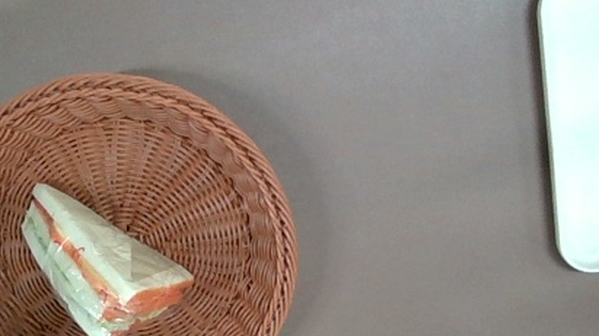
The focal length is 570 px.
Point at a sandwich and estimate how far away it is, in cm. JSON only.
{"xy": [101, 266], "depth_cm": 39.7}
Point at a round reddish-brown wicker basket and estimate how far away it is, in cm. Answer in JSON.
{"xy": [213, 168], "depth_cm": 48.3}
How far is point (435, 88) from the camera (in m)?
0.479
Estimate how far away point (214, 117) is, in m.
0.425
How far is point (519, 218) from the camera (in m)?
0.503
